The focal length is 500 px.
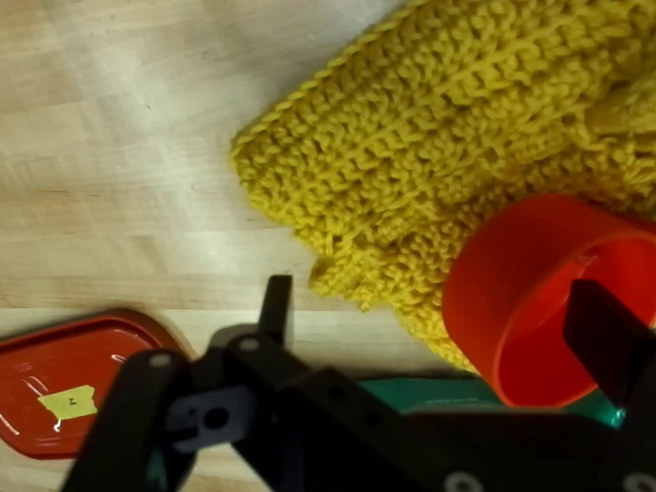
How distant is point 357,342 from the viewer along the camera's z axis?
0.951ft

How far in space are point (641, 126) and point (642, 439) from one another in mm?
100

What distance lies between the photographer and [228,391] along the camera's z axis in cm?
11.2

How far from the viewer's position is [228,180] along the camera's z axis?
26.2cm

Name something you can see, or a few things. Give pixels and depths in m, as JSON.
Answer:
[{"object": "red lid", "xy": [37, 389], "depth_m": 0.381}, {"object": "orange pot", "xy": [497, 294], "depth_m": 0.158}, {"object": "crumpled knitted yellow cloth", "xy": [408, 150], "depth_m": 0.177}]

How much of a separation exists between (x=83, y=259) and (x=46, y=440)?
7.49 inches

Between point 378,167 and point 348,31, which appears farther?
point 348,31

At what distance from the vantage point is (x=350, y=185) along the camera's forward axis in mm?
190

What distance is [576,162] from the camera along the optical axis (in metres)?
0.164

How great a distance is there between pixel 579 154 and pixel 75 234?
28.2 centimetres

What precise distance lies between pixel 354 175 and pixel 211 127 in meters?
0.098

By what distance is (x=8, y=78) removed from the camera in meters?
0.272

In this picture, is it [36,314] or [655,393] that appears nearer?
[655,393]

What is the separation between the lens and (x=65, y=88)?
0.870 ft

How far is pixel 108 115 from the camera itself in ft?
0.869

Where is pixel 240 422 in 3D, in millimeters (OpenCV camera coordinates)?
(-20, 41, 116)

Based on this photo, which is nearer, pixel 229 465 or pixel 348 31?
pixel 348 31

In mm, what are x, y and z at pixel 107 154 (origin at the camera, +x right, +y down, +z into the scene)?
(-120, -50, 277)
